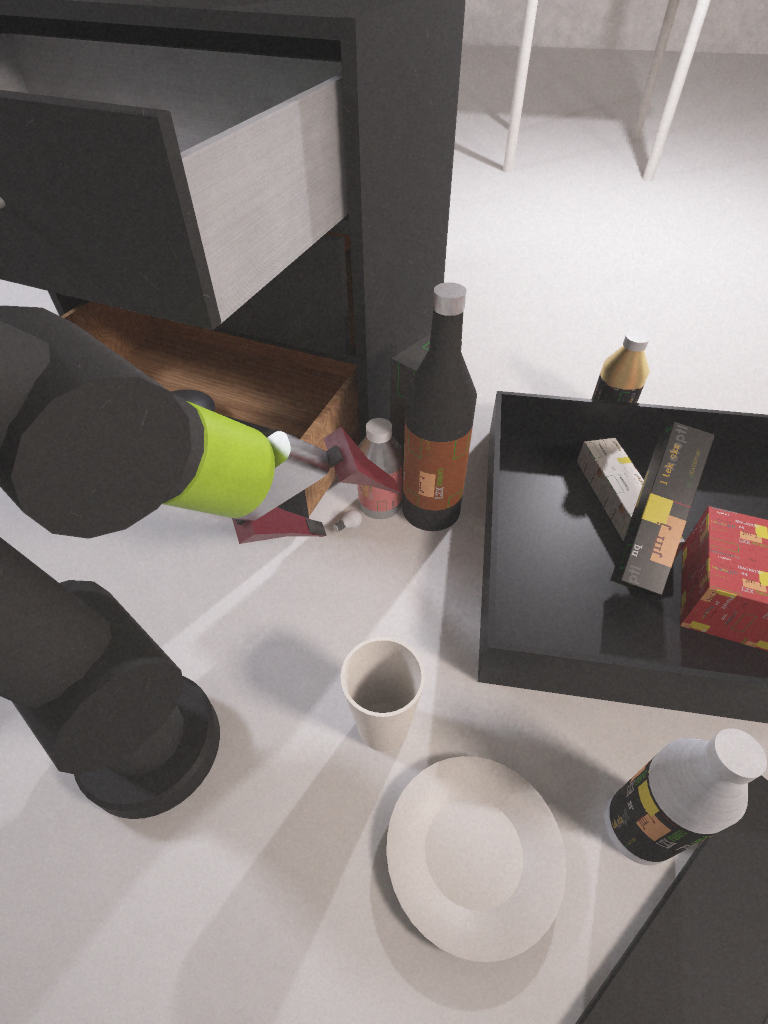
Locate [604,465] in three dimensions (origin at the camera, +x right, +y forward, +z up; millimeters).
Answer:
(288, 733, 61)

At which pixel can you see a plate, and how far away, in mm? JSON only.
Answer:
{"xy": [476, 859], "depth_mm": 472}

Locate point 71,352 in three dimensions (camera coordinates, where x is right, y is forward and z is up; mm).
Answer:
(-158, 284, 81)

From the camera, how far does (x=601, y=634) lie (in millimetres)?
613

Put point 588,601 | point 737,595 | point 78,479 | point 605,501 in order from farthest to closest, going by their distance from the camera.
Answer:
point 605,501 > point 588,601 > point 737,595 > point 78,479

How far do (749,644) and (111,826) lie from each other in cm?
65.4

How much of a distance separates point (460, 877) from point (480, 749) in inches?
4.26

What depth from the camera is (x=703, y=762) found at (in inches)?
14.45

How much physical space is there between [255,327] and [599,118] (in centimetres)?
189.6

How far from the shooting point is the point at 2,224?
434mm

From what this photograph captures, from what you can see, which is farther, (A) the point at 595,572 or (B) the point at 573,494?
(B) the point at 573,494

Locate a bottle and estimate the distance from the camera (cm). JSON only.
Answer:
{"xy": [684, 795], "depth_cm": 37.7}

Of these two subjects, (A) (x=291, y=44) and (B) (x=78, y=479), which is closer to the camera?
(B) (x=78, y=479)

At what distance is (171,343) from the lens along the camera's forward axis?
0.976m

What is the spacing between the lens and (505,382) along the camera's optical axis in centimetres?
92.4

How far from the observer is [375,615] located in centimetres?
63.4

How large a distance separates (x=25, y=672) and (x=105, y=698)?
56mm

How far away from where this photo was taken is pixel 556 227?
1.332 meters

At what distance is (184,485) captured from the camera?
0.362 m
